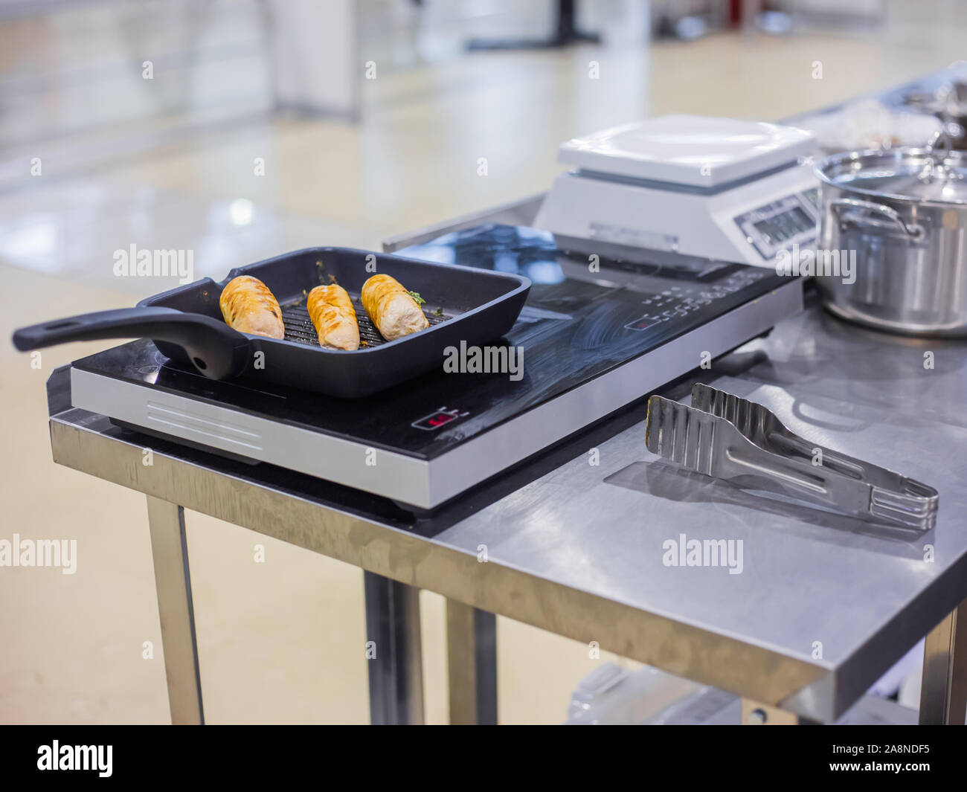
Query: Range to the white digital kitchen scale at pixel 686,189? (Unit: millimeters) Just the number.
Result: 1827
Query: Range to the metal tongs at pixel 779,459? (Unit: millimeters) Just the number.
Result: 1357
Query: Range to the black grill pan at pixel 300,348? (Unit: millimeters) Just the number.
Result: 1342
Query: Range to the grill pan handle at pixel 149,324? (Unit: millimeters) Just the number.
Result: 1304
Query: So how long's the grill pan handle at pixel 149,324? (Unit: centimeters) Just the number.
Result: 17.7
